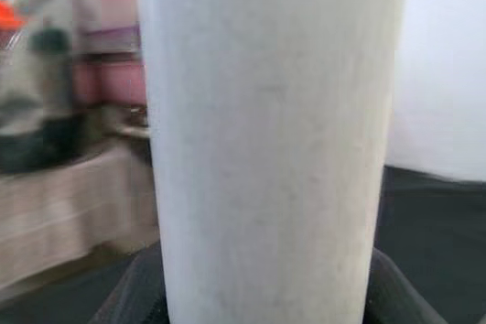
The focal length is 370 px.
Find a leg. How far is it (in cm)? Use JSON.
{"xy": [269, 202], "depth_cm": 5.1}
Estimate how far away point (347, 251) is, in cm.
5.5
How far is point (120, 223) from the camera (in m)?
0.819
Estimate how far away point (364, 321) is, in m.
0.063
